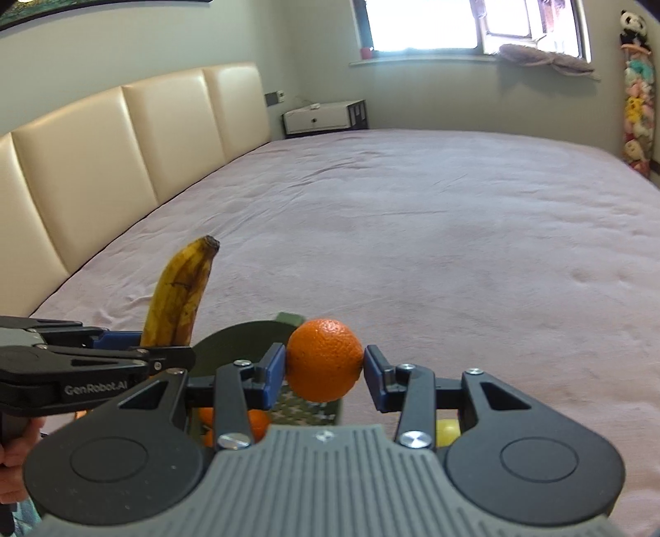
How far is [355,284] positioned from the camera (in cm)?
49.4

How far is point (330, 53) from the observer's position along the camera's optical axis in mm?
1897

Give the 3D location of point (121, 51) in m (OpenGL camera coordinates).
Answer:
(-0.858, 0.959, -0.820)

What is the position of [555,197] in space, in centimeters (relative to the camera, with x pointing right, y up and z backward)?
(60.1, 21.0, -62.3)

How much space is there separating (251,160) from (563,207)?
1.319 meters

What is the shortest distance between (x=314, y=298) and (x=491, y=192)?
1.800 ft

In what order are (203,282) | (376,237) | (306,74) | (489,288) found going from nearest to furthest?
(203,282) < (489,288) < (376,237) < (306,74)

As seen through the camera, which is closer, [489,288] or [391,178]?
[489,288]

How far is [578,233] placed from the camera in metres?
0.484

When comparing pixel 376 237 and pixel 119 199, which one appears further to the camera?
pixel 119 199

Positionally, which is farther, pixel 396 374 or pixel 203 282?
pixel 203 282

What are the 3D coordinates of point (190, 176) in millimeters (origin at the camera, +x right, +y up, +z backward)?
(-592, 447, -1224)

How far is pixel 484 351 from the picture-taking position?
1.104 ft

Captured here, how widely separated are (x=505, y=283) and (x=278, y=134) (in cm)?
193.7

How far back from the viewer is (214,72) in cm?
120.0

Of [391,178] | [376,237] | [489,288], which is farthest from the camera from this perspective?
[391,178]

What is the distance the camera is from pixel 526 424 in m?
0.055

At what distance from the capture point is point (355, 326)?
16.48 inches

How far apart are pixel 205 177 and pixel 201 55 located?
71.1 centimetres

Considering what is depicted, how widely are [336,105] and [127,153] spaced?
1.400 meters

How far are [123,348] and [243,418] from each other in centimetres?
18.1

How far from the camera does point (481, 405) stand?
0.068 m

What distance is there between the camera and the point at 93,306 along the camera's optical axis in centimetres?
58.3
